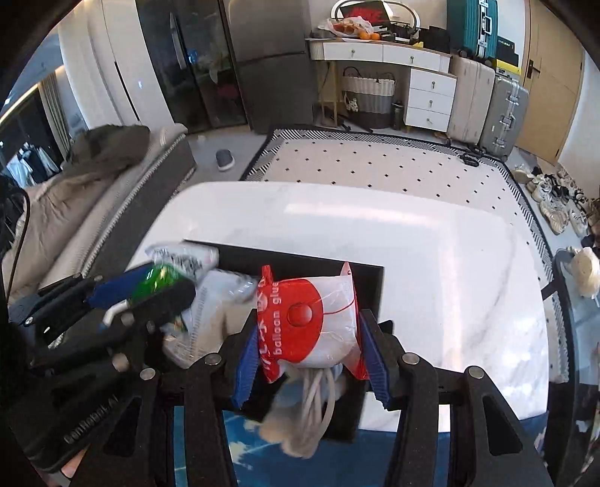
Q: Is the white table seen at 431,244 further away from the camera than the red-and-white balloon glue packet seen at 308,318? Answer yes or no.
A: yes
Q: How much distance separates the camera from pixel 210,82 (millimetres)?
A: Looks like 1252 mm.
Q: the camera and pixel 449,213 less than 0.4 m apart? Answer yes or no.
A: yes
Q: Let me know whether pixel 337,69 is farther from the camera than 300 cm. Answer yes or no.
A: no
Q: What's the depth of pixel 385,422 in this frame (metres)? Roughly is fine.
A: 0.16 m.
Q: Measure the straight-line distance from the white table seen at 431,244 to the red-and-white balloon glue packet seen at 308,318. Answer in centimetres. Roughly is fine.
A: roughly 21 cm
